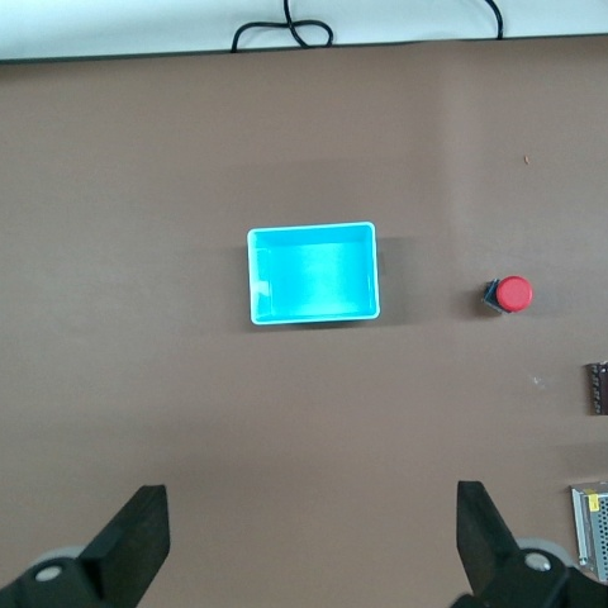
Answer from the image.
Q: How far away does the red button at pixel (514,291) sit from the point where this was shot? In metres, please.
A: around 0.528 m
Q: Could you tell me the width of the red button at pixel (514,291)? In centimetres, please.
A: around 3.8 cm
